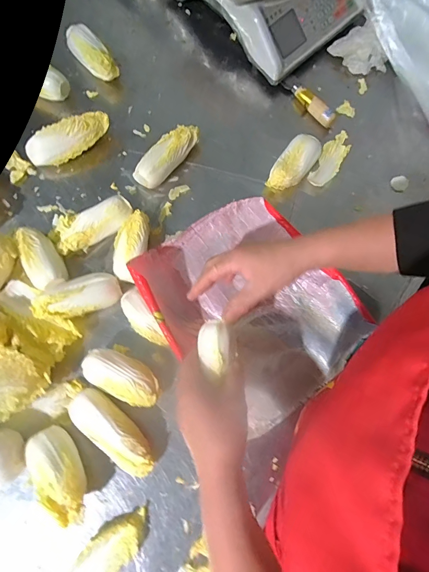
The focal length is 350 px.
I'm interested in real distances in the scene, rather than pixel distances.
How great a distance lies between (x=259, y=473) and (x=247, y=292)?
0.25 meters

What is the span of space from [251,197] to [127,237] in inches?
8.09

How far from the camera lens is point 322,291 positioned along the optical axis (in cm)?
50.5

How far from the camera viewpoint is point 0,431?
0.44 meters

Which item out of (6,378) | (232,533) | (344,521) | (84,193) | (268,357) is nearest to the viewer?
(344,521)

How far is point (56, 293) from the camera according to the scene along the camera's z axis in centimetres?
47.3

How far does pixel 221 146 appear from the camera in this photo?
603 mm

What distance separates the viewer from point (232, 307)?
15.50 inches

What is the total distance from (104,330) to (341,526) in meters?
0.41

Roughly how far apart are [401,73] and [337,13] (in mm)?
149

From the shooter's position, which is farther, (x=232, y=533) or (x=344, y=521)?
(x=232, y=533)

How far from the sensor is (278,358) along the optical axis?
50.2 centimetres

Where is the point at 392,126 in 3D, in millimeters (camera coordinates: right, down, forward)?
(305, -274, 596)

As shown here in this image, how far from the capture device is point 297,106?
24.10 inches

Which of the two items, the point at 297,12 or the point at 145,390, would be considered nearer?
the point at 145,390

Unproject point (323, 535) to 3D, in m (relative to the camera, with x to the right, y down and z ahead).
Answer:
(0.062, 0.143, 0.199)

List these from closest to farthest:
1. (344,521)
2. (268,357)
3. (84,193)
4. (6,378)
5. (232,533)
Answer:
(344,521) < (232,533) < (6,378) < (268,357) < (84,193)

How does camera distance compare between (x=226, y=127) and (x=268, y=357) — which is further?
(x=226, y=127)

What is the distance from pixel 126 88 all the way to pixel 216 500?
649 mm

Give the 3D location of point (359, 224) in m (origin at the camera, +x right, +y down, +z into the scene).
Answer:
(0.155, -0.066, 0.372)

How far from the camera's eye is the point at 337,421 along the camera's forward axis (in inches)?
9.08

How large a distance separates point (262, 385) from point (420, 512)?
1.083 feet

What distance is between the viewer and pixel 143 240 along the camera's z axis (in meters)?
0.51
